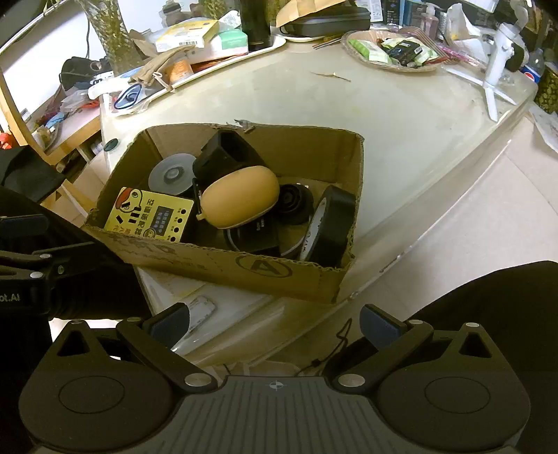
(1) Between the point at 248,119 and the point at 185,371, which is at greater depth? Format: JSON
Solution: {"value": "point at 248,119"}
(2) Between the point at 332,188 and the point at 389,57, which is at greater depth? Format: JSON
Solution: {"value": "point at 389,57"}
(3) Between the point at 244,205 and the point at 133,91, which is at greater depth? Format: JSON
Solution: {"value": "point at 133,91"}
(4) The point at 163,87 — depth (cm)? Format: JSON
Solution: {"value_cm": 40.5}
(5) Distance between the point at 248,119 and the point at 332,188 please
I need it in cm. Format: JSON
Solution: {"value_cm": 23.7}
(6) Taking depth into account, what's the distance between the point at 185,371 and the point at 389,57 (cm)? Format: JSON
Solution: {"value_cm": 58.0}
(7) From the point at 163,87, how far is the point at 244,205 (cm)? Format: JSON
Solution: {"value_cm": 38.3}
